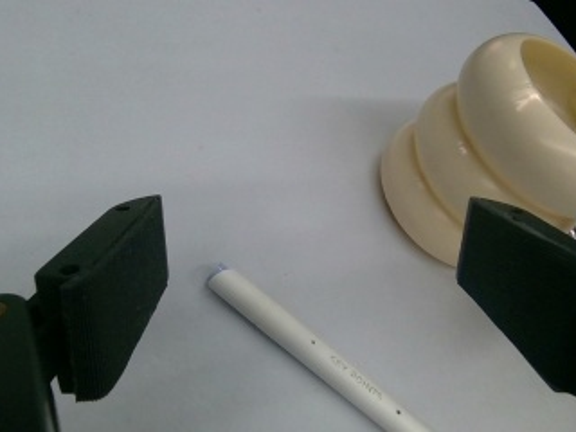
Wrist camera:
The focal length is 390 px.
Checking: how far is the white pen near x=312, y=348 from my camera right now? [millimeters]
164 millimeters.
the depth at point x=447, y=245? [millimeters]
211 millimeters.
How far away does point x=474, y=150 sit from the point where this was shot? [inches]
7.2 inches.
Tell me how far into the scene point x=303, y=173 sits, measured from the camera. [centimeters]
22.2 centimeters.
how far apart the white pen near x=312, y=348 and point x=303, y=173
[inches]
3.9 inches.
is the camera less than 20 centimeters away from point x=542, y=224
Yes.
